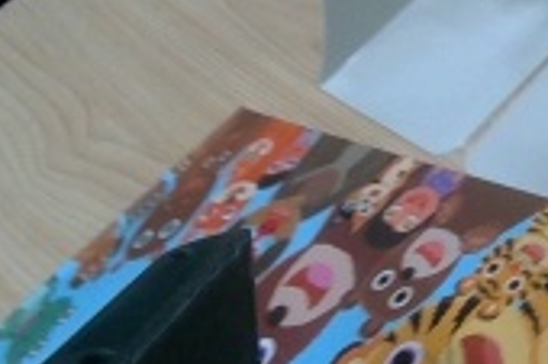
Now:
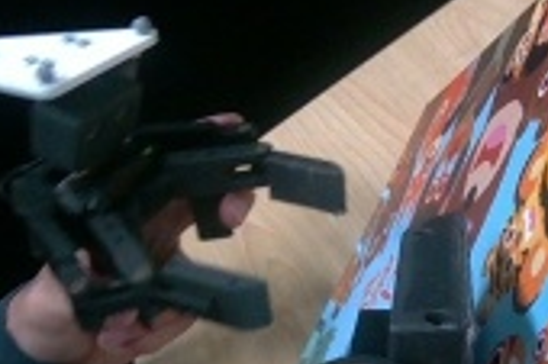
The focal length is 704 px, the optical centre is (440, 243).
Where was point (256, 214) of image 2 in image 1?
out of view
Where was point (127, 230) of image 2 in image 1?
out of view
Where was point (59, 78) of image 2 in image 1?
out of view
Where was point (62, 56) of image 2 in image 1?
out of view
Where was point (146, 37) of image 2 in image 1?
out of view
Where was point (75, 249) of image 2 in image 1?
out of view
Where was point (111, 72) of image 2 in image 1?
out of view
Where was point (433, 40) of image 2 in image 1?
out of view
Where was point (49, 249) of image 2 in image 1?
out of view
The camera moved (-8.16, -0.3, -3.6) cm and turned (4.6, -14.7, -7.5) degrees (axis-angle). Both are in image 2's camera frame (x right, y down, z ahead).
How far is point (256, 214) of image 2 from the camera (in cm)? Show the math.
In image 1: out of view, so can't triangulate
Estimated depth ≈ 50.4 cm
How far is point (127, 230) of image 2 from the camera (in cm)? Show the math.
In image 1: out of view, so can't triangulate
Estimated depth ≈ 27.9 cm
